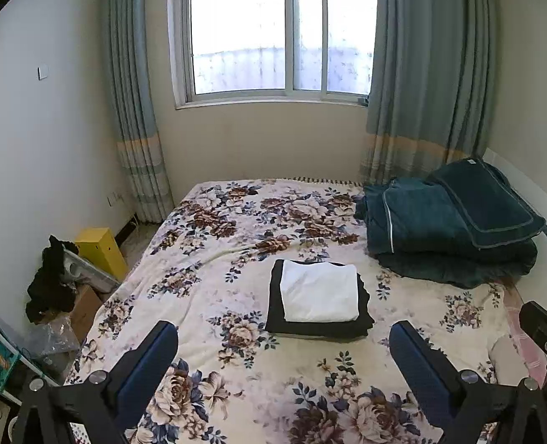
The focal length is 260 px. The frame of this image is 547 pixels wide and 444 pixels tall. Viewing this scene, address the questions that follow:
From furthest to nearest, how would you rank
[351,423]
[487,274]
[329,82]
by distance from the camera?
[329,82] > [487,274] > [351,423]

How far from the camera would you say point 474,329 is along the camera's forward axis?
0.65 meters

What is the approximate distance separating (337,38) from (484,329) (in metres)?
1.80

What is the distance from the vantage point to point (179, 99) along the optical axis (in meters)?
1.62

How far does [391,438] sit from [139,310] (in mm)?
900

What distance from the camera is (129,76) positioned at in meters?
1.32

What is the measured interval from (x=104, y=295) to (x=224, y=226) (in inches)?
39.20

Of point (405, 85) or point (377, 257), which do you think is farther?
point (405, 85)

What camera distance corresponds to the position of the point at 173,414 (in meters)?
0.50

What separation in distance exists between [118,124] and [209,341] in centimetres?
163.4

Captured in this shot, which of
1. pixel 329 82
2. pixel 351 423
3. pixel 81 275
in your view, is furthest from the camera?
pixel 329 82

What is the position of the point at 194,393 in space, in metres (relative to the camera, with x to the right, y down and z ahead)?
(-0.221, 0.451, 0.554)

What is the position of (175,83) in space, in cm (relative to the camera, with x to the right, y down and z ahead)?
(-68.6, -98.7, 153.2)

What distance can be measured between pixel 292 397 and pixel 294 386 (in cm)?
3.4

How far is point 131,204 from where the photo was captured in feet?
6.46

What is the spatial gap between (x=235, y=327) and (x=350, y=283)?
372 mm

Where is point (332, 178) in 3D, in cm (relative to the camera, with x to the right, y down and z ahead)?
(39.6, -30.3, 172.2)

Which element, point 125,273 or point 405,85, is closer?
point 405,85

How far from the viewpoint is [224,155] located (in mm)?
1758

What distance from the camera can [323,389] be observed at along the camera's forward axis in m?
0.57

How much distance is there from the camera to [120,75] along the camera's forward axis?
1.30 m

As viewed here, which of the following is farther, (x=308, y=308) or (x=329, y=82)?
(x=329, y=82)

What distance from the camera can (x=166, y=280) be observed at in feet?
2.99
